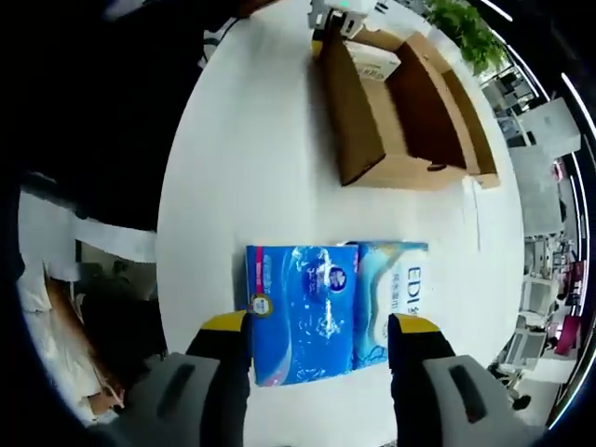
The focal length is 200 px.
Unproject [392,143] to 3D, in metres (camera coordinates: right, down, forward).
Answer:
(0.128, -0.130, 0.263)

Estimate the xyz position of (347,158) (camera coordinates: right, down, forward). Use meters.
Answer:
(0.044, -0.080, 0.212)

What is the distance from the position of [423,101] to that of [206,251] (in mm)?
378

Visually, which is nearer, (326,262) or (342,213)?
(326,262)

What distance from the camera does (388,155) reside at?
14.6cm

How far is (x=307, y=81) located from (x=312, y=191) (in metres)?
0.184

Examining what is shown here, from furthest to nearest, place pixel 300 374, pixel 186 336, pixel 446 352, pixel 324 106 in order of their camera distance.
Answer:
pixel 324 106 → pixel 186 336 → pixel 300 374 → pixel 446 352

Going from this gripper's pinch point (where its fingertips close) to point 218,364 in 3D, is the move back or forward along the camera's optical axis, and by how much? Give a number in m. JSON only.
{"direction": "back", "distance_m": 0.071}

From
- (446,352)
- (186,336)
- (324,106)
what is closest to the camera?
(446,352)

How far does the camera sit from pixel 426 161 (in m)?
0.158

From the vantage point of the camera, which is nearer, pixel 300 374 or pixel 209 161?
pixel 300 374

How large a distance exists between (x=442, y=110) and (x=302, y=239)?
28.3 cm

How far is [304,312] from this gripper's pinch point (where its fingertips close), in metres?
0.028

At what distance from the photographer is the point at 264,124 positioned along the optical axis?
216 mm

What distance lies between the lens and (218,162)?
0.198 metres

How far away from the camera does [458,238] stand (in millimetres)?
293

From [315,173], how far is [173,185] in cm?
16.9

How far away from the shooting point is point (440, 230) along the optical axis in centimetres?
27.8

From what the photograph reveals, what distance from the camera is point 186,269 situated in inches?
7.01

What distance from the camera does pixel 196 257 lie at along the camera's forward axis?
0.183 metres

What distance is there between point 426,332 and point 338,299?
0.089 meters

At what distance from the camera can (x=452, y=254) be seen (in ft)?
0.929

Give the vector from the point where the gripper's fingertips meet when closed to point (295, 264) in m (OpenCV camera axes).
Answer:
(-0.022, -0.027, 0.023)

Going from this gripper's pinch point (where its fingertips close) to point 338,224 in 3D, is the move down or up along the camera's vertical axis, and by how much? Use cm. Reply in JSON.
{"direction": "up", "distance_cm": 5.9}

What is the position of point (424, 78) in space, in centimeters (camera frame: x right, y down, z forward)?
(19.0, -24.8, 21.1)

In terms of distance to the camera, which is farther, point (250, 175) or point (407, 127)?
point (407, 127)

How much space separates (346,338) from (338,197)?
0.156 m
